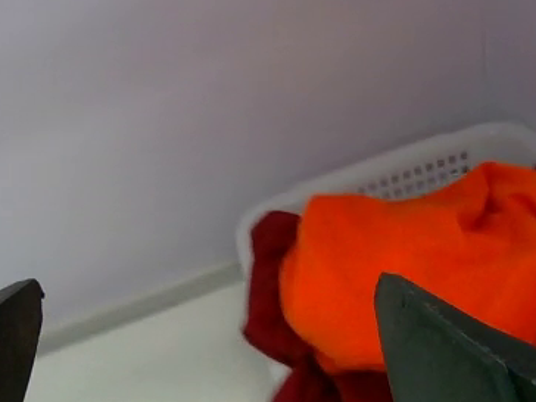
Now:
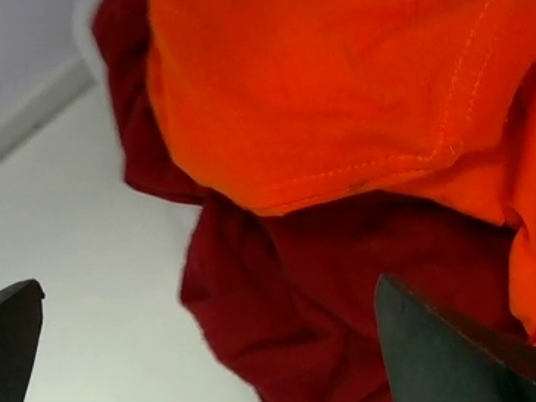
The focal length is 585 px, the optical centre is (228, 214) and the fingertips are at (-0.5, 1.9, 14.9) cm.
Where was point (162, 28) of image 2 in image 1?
[306, 230]
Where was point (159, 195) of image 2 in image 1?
[265, 351]
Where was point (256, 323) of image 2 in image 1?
out of view
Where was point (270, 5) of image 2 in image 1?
[381, 234]
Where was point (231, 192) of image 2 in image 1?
[323, 344]
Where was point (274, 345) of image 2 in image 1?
out of view
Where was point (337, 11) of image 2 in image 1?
[426, 247]
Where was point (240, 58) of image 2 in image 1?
[353, 258]
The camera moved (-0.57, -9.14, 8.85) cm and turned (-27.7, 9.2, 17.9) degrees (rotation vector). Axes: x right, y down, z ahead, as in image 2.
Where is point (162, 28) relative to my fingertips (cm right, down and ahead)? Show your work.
Same point in image 1: (306, 230)
Lens distortion: small
Without the rotation = (306, 230) rotated by (27.7, -9.2, -17.9) degrees = (168, -81)
Shift in y = -81 - 28 = -109 px
Pixels from centre = -81 - 214 = -295 px
Depth = (focal length × move down - pixels from centre × move ahead) / shift = (585 × (-9.14) - (-295) × 8.85) / (-109) = (-5346.9 - (-2610.75)) / (-109) = -2736.15 / (-109) = 25.1 cm
Right of the camera = (x - centre x) × depth / focal length = (162 - 228) × 25.1 / 585 = -2.8 cm
Down from the camera = (y - centre y) × depth / focal length = (28 - 214) × 25.1 / 585 = -8.0 cm
Offset = (right, down, depth) - fingertips = (-2.8, -8.0, 25.1) - (-0.5, 1.9, 14.9) = (-2.3, -9.9, 10.2) cm
Between the fingers? no
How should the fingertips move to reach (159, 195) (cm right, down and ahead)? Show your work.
Same point in image 1: (265, 351)
Lens distortion: small
Without the rotation = (265, 351) rotated by (27.7, -9.2, -17.9) degrees = (166, 63)
Shift in y = 63 - 195 = -132 px
Pixels from centre = 63 - 214 = -151 px
Depth = (focal length × move down - pixels from centre × move ahead) / shift = (585 × (-9.14) - (-151) × 8.85) / (-132) = (-5346.9 - (-1336.35)) / (-132) = -4010.55 / (-132) = 30.4 cm
Right of the camera = (x - centre x) × depth / focal length = (159 - 228) × 30.4 / 585 = -3.6 cm
Down from the camera = (y - centre y) × depth / focal length = (195 - 214) × 30.4 / 585 = -1.0 cm
Offset = (right, down, depth) - fingertips = (-3.6, -1.0, 30.4) - (-0.5, 1.9, 14.9) = (-3.1, -2.9, 15.5) cm
Between the fingers? no
